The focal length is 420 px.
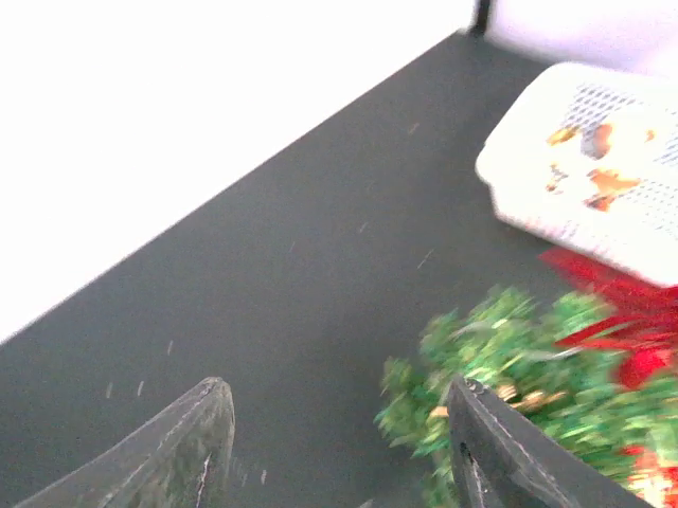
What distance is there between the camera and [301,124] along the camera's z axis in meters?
0.73

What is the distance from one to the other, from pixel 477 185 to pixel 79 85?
0.53 m

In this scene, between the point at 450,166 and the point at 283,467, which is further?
the point at 450,166

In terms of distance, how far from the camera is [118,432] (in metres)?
0.48

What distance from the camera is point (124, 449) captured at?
61 mm

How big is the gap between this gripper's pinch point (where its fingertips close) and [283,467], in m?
0.40

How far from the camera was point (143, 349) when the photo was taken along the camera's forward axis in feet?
1.78

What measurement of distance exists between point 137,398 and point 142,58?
16.10 inches

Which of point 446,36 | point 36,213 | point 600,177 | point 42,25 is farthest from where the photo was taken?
point 446,36

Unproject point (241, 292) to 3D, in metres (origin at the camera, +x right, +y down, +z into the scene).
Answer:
(-0.137, 0.050, 0.574)

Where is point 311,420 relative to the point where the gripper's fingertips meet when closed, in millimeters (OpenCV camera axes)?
(-33, 151, 370)

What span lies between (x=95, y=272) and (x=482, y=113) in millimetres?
676

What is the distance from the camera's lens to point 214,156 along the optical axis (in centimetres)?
63.9

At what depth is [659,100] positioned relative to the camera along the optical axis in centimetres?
55.2

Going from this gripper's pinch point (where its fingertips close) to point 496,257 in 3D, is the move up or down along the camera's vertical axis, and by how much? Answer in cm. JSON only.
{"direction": "up", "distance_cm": 3.1}

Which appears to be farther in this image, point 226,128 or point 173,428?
point 226,128

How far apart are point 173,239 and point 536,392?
56.6 cm

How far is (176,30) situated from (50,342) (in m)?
0.45

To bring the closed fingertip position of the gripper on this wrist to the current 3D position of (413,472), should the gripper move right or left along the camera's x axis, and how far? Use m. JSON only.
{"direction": "right", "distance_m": 0.074}

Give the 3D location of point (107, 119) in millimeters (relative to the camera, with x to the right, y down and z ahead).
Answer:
(-282, -166, 499)

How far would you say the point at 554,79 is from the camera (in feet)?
1.97

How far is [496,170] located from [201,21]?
16.28 inches

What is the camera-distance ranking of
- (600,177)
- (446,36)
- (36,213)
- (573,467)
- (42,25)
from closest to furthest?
1. (573,467)
2. (42,25)
3. (36,213)
4. (600,177)
5. (446,36)

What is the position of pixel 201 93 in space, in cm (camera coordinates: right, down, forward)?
(-18.9, -22.2, 56.5)

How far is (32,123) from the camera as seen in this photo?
0.45m

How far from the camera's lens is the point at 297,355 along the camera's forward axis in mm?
512

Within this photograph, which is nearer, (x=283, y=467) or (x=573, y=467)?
(x=573, y=467)
